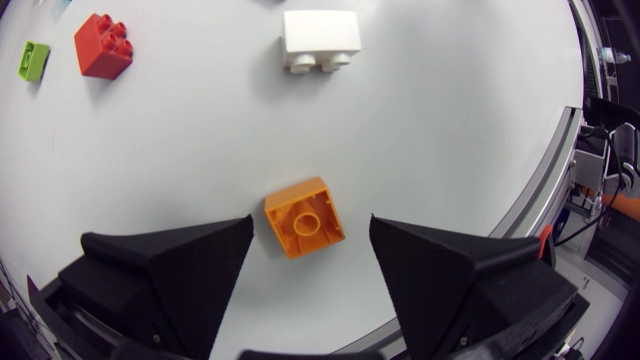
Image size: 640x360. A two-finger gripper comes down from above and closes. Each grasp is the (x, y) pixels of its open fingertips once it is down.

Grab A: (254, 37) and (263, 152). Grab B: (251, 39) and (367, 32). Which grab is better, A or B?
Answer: B

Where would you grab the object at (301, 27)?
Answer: [[257, 34], [366, 58]]

